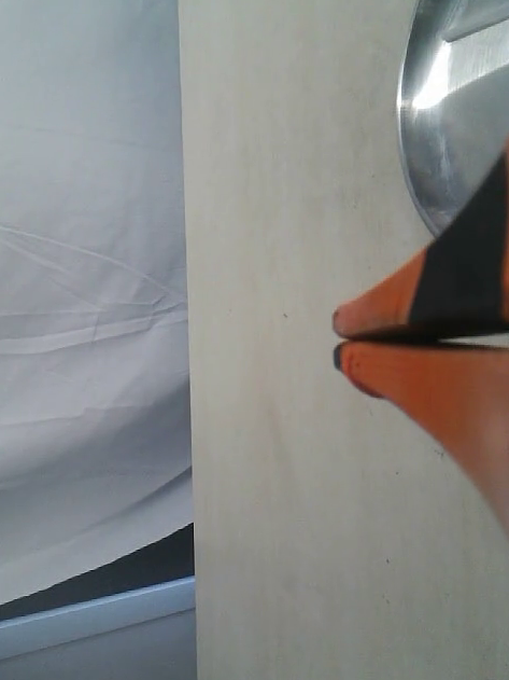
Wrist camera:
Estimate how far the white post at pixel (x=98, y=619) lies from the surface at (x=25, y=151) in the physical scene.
Around 81.9 cm
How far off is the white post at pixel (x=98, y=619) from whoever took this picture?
Around 97.9 cm
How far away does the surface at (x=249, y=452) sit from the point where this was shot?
Around 55.5 cm
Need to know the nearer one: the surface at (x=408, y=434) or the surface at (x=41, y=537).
The surface at (x=408, y=434)
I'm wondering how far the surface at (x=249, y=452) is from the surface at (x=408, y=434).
Around 22.7 cm
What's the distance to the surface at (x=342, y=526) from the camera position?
Around 42.4 cm
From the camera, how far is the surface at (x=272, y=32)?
Around 52.4 cm
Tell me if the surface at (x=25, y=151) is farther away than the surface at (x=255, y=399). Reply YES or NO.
YES
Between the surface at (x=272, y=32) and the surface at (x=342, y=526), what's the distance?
Around 45.9 cm
